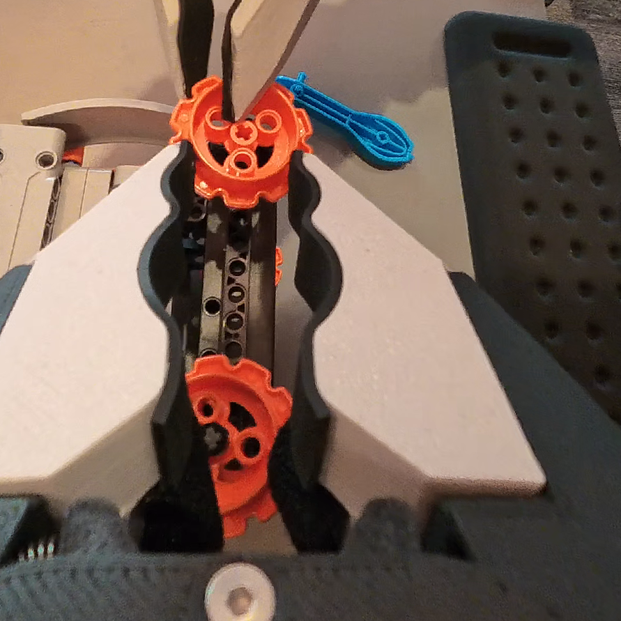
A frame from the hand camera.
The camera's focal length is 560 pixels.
From the viewpoint of this photo, the grey block model at (10, 195) is 0.16 m away.
Of the spot at pixel (532, 164) and the black beam at (231, 274), the one with the larger depth is the spot at pixel (532, 164).
In terms of distance to the camera, between the spot at pixel (511, 29) and the spot at pixel (294, 18) the larger belongs to the spot at pixel (511, 29).
